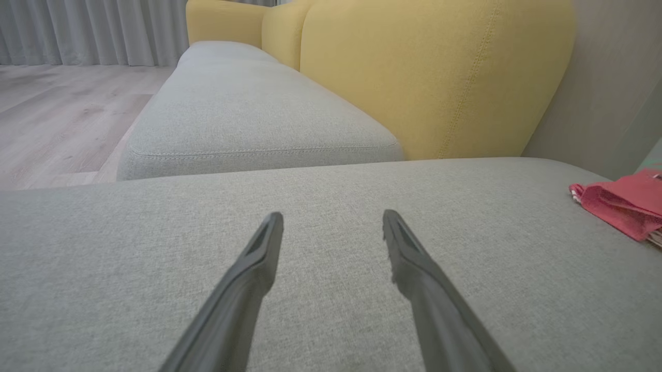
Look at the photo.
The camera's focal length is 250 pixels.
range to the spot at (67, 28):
240 centimetres.
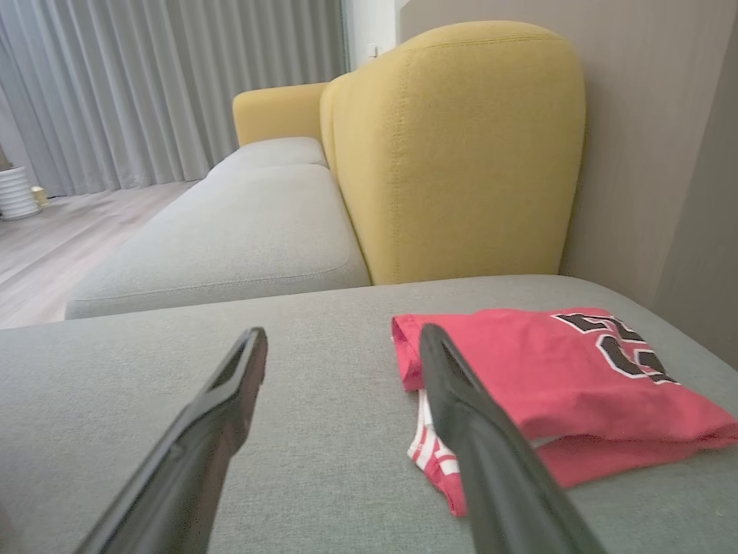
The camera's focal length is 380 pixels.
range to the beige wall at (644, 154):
52 centimetres.
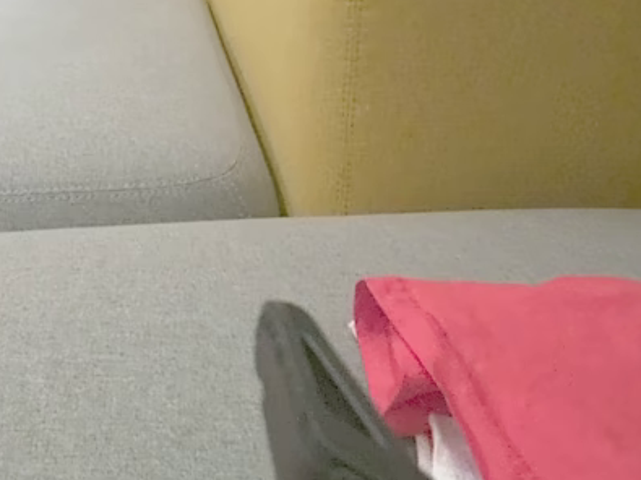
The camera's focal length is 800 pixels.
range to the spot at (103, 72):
84 centimetres.
